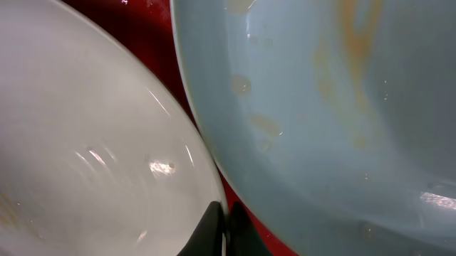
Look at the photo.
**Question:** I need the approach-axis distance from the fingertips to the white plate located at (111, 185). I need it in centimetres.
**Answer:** 2.0 centimetres

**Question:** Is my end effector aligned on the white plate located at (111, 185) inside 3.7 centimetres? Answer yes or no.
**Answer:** no

